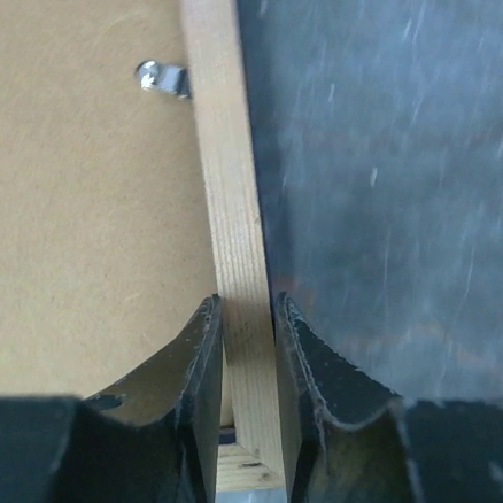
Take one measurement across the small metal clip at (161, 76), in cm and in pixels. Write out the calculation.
Real span ≈ 1.8 cm
Opposite edges: (136, 70), (190, 84)
Span in the image = sqrt((190 - 136)^2 + (84 - 70)^2) = 56 px
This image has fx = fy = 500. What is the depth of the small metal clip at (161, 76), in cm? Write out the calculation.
Distance from the camera = focal length * real span / span in the image = 500 * 1.8 / 56 = 16.1 cm
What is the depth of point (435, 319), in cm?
15.6
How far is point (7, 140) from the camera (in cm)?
15.8
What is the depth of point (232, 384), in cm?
14.8
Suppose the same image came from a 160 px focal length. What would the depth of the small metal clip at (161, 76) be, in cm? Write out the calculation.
Distance from the camera = focal length * real span / span in the image = 160 * 1.8 / 56 = 5.1 cm
